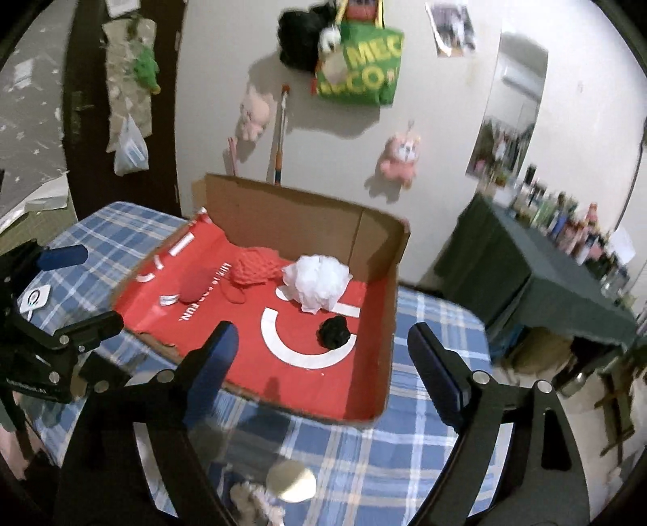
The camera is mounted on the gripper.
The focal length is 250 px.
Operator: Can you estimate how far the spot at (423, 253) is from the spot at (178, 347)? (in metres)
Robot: About 1.328 m, straight-line.
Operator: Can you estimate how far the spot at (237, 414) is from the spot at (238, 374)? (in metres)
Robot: About 0.052 m, straight-line.
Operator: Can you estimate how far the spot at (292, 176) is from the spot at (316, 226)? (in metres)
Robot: About 0.991 m, straight-line.
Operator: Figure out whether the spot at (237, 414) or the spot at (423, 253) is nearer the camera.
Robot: Pretty sure it's the spot at (237, 414).
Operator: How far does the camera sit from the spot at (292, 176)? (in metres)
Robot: Roughly 1.297 m.
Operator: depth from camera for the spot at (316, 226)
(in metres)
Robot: That's 0.398 m.
